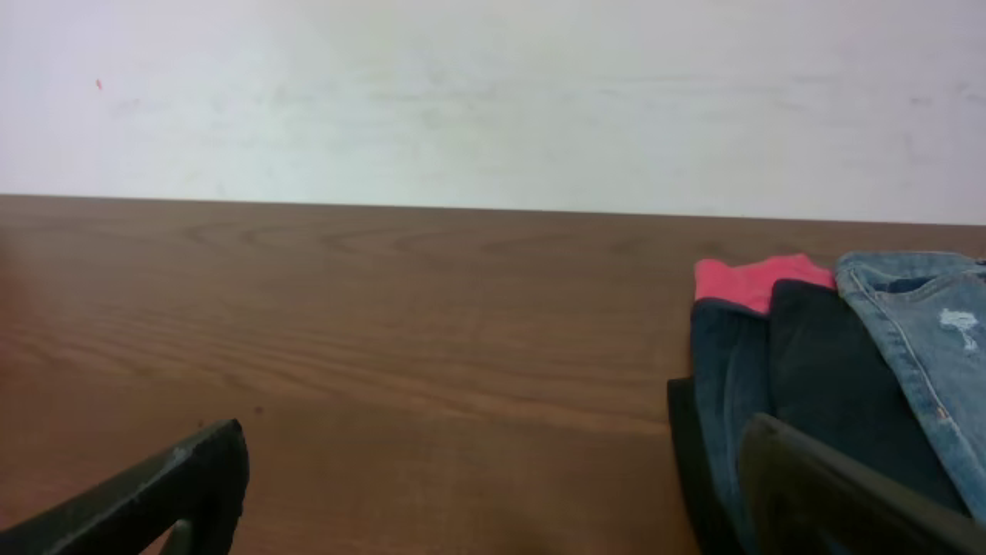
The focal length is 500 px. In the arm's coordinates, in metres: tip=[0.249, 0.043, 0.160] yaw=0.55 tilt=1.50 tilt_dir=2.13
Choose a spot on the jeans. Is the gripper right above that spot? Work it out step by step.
Jeans: pixel (912, 292)
Going straight down, the gripper lands: below the image
Error right in the image ≈ 0.295 m
Error up in the image ≈ 0.247 m
Image right, in the arm's axes = (cos(yaw), sin(yaw)) = (cos(0.55), sin(0.55)) = (0.853, 0.523)
Image up, in the arm's axes = (-sin(yaw), cos(yaw)) = (-0.523, 0.853)
Move = error right × image right + error up × image up = 0.295 × (0.853, 0.523) + 0.247 × (-0.523, 0.853) = (0.122, 0.365) m
Target = tip + move = (0.249, 0.043) + (0.122, 0.365) = (0.371, 0.408) m
Distance to move = √(0.122² + 0.365²) = 0.385 m
Lined up (within 0.02 m)? 0.385 ≥ 0.02, so no
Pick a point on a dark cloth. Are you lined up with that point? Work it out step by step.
Dark cloth: pixel (837, 392)
Going straight down, the gripper lands: below the image
Error right in the image ≈ 0.183 m
Error up in the image ≈ 0.148 m
Image right, in the arm's axes = (cos(yaw), sin(yaw)) = (cos(0.55), sin(0.55)) = (0.853, 0.523)
Image up, in the arm's axes = (-sin(yaw), cos(yaw)) = (-0.523, 0.853)
Move = error right × image right + error up × image up = 0.183 × (0.853, 0.523) + 0.148 × (-0.523, 0.853) = (0.079, 0.222) m
Target = tip + move = (0.249, 0.043) + (0.079, 0.222) = (0.328, 0.265) m
Distance to move = √(0.079² + 0.222²) = 0.236 m
Lined up (within 0.02 m)? 0.236 ≥ 0.02, so no
